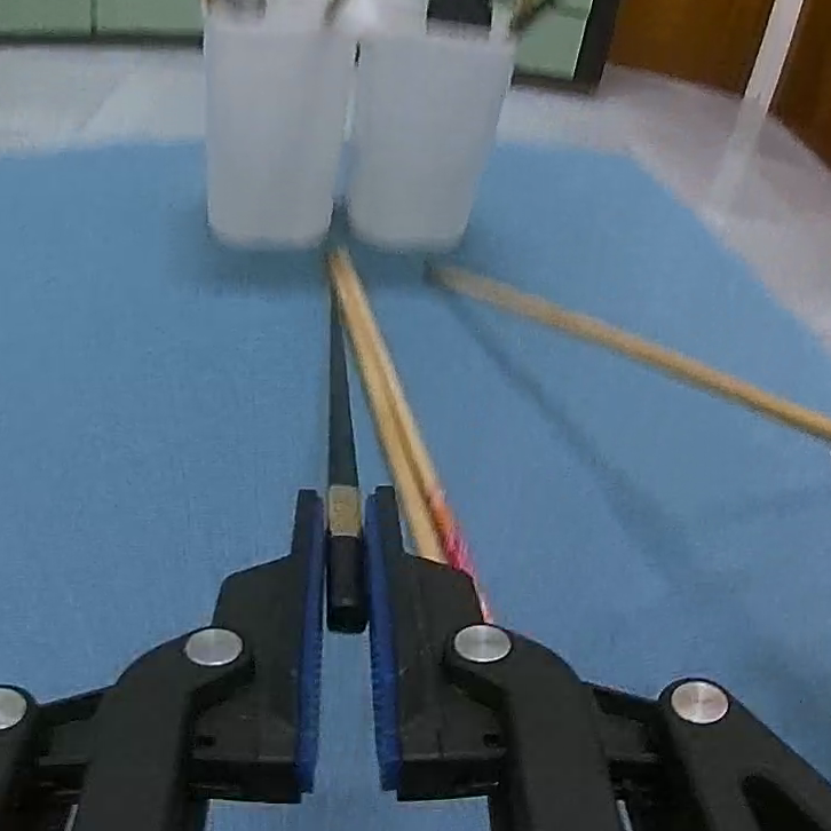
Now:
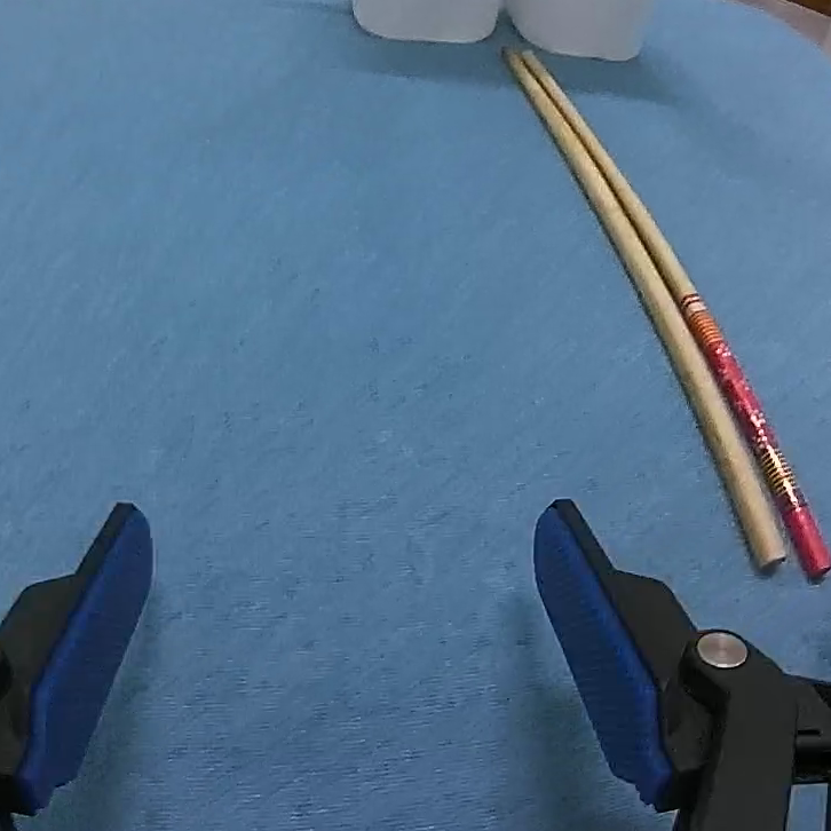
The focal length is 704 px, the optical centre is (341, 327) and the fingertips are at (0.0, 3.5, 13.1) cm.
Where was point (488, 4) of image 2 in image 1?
[323, 202]
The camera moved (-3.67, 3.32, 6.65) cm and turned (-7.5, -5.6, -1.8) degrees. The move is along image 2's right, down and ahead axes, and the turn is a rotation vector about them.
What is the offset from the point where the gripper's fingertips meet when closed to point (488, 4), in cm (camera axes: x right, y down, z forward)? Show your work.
Match in image 1: (323, 202)
Lens distortion: too large to triangulate
Depth by eye ≈ 27.5 cm
Right of the camera ≈ 6.3 cm
Down from the camera ≈ -13.9 cm
Offset = (right, down, depth) - fingertips = (6.3, -13.9, 27.5) - (0.0, 3.5, 13.1) = (6.3, -17.4, 14.4) cm
Would the fingertips close on that exact spot? no
